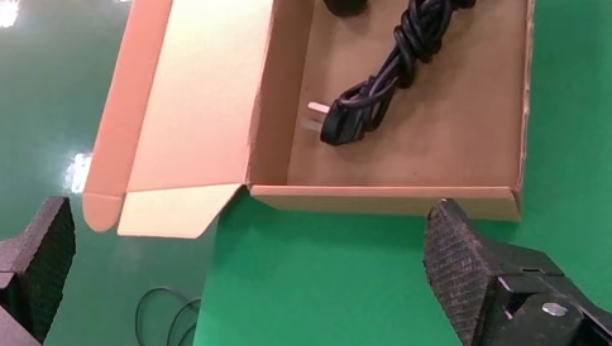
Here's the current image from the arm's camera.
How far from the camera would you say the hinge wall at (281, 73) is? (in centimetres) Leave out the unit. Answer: 44.6
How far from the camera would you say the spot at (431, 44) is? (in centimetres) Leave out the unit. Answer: 42.3
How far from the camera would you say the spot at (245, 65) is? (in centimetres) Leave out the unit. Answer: 46.7
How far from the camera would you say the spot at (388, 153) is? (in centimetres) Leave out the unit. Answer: 42.7
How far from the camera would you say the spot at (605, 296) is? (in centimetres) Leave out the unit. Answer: 35.3
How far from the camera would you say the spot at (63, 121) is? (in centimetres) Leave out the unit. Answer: 158.7
